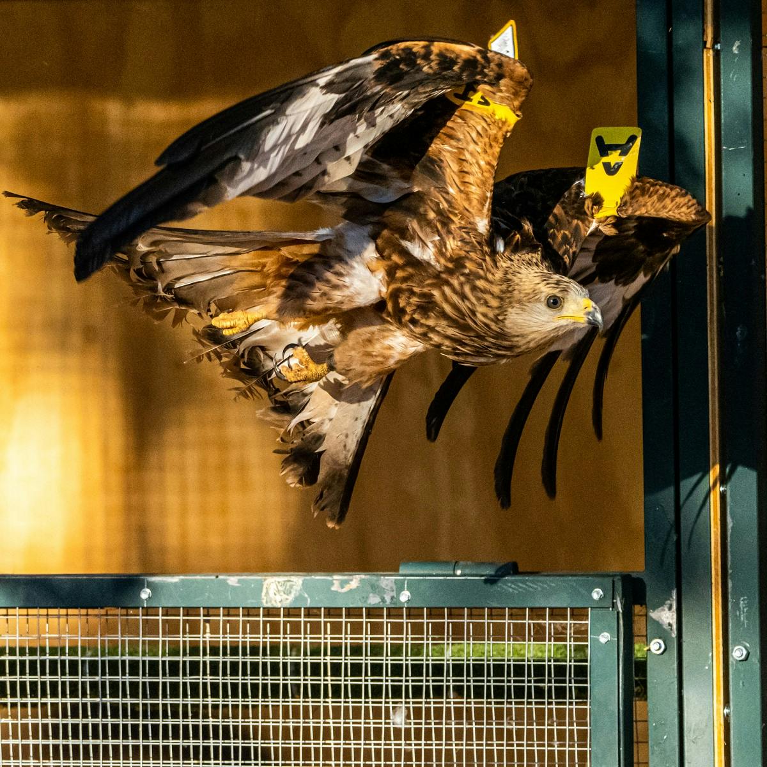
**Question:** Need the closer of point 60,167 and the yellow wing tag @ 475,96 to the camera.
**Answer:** the yellow wing tag @ 475,96

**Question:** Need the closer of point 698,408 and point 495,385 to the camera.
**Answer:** point 698,408

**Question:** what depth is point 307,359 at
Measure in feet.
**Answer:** Point 307,359 sits about 5.2 feet away.

